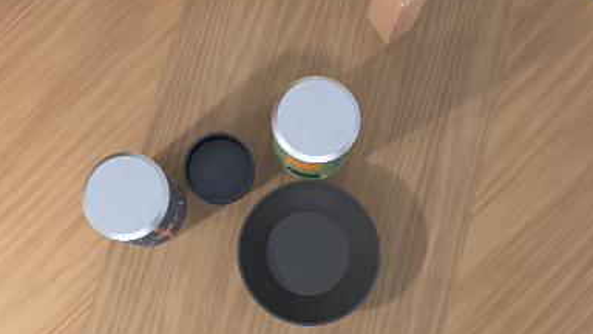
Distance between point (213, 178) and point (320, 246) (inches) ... 4.3 inches
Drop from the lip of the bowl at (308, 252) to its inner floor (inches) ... 0.9 inches
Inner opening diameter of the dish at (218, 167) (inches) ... 2.2 inches
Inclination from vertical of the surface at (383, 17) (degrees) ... 0 degrees
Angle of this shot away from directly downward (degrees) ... 8 degrees
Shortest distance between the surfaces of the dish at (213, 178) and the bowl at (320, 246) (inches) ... 0.7 inches
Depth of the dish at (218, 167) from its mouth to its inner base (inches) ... 0.8 inches
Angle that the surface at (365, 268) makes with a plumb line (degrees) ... 42 degrees
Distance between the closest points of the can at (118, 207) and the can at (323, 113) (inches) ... 3.4 inches
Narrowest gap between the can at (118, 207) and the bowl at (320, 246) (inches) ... 2.0 inches
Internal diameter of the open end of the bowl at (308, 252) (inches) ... 4.5 inches
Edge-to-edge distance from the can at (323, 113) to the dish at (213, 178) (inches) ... 0.8 inches
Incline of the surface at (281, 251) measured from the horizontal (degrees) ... 0 degrees
